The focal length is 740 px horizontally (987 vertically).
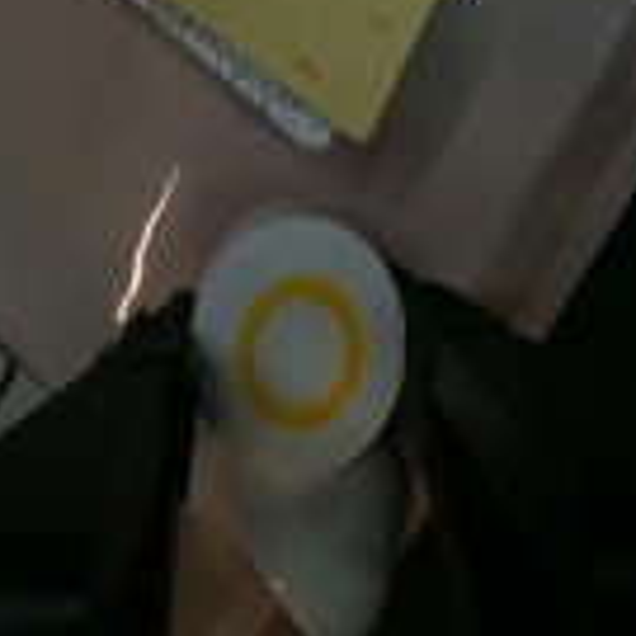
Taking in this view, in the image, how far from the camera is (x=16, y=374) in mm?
164

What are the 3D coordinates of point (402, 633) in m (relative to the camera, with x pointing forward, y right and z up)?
(0.194, 0.021, -0.059)

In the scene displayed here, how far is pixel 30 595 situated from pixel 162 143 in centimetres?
9.3

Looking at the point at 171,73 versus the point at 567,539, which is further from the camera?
the point at 171,73

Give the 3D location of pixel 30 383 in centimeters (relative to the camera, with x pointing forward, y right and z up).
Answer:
(16.5, -6.5, -1.1)

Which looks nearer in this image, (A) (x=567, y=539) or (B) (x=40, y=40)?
(A) (x=567, y=539)

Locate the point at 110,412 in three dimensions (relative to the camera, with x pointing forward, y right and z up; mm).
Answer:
(98, -28, -9)

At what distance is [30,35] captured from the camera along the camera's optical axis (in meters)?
0.14

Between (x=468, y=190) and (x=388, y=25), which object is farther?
(x=468, y=190)

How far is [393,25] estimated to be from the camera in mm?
110

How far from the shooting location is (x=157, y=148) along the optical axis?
152 millimetres

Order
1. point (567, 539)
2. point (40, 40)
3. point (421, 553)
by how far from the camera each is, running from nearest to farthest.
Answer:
point (567, 539)
point (40, 40)
point (421, 553)

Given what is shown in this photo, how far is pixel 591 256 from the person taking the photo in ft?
0.49

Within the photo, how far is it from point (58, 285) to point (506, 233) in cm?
9.7

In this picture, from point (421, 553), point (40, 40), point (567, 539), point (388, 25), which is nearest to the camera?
point (567, 539)

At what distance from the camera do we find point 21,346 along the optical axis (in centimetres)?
16.5

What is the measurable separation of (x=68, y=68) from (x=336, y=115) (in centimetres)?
6.5

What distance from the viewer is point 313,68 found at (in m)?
0.11

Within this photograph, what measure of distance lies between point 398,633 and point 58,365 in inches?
3.85

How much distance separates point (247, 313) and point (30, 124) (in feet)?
0.20

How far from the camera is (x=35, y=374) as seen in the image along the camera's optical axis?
167 millimetres

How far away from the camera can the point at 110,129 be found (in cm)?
15.1

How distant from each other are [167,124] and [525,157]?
0.07 metres
